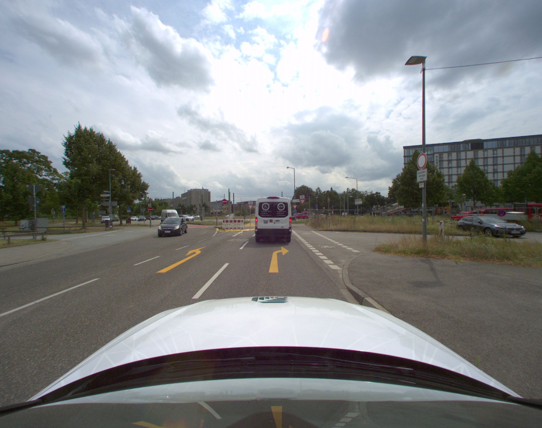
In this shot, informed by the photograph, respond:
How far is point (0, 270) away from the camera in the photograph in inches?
274

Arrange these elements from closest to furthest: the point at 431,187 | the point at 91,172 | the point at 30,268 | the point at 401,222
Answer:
1. the point at 30,268
2. the point at 401,222
3. the point at 91,172
4. the point at 431,187

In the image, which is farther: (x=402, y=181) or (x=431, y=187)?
(x=402, y=181)

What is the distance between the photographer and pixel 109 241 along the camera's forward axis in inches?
572

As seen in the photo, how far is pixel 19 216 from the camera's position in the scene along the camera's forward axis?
31.9 metres

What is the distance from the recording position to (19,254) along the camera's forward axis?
9.79m

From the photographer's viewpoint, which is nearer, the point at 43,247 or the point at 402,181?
the point at 43,247

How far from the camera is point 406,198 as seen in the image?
46250 mm

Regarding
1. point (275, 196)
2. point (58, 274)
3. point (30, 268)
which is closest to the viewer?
point (58, 274)

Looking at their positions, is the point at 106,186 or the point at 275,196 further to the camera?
the point at 106,186

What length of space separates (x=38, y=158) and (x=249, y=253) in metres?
52.2

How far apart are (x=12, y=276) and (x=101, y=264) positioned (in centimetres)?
210

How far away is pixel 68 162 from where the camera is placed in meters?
23.1

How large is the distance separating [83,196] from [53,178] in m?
30.8

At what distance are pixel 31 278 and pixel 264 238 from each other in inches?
350

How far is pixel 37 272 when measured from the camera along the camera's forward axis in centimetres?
651

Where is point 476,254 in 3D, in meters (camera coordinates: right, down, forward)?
(6.36, 1.22, 6.93)

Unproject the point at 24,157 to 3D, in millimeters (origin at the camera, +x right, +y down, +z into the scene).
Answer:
(-42545, -9639, 36957)

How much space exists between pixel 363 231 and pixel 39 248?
71.6 feet

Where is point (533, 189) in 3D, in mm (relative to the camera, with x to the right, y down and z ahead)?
(49527, -4549, 42504)

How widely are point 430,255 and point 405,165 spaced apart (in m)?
51.0

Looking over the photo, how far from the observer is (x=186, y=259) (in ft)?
25.2

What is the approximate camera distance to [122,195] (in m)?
33.6
